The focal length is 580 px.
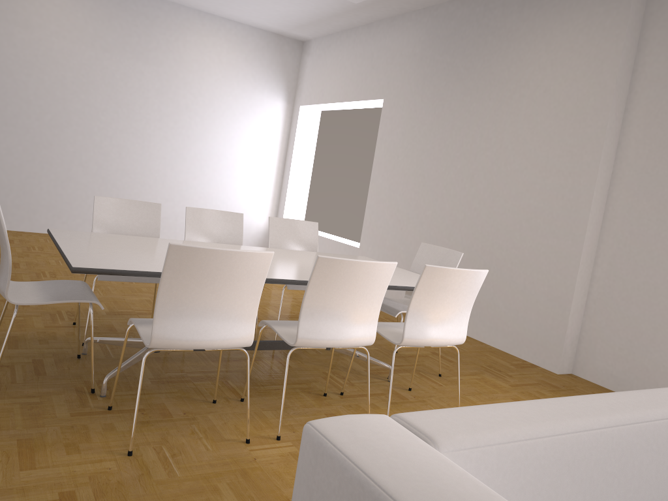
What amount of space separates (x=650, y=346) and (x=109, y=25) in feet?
24.7

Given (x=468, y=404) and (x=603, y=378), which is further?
(x=603, y=378)

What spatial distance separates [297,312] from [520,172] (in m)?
2.49

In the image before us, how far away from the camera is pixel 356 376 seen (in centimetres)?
396

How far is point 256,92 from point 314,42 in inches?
47.8

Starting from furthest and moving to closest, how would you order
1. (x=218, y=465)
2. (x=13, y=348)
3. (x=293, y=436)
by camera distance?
(x=13, y=348) > (x=293, y=436) > (x=218, y=465)

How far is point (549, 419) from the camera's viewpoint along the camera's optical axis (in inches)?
46.8

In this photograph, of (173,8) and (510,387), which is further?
(173,8)

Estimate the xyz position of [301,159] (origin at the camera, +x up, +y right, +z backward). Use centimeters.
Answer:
(130, -53, -950)

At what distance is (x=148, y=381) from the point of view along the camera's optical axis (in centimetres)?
329

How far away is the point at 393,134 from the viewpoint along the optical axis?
23.4 ft

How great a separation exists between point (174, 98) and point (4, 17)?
7.55 feet

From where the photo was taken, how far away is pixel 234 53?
29.1 ft

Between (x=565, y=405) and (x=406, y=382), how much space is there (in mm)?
2782

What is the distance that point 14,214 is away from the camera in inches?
304

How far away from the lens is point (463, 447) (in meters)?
1.02

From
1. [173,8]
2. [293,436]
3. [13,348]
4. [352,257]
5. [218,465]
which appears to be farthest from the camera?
[173,8]

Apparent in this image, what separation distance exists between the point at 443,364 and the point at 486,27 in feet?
11.5

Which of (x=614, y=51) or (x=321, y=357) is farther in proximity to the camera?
(x=614, y=51)

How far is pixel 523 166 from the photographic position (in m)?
5.37

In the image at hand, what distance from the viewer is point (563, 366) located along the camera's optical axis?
4.88 metres

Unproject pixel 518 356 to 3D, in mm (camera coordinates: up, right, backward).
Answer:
(-1066, 1669, -5219)

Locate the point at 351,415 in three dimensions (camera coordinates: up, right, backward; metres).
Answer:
(-0.32, 0.03, -1.04)
